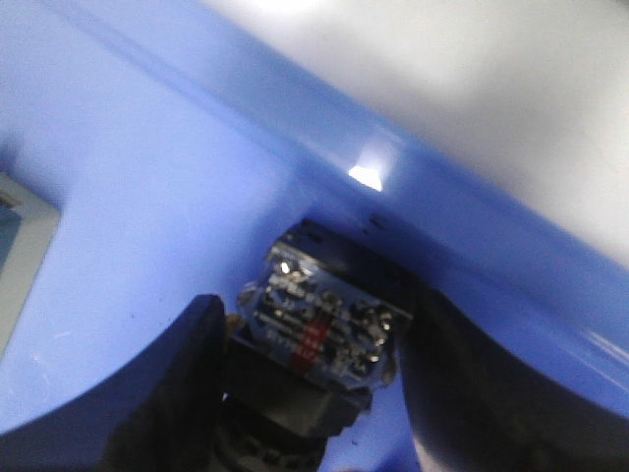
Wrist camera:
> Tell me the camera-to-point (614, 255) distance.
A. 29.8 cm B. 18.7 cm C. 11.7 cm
C
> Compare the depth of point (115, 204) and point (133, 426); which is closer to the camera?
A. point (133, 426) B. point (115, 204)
A
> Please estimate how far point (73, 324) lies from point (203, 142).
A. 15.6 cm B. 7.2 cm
B
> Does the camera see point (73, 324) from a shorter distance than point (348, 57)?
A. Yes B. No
B
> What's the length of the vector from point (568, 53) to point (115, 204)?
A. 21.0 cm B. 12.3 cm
B
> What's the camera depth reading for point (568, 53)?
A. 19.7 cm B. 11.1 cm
B
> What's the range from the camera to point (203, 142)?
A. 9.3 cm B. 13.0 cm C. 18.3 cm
B
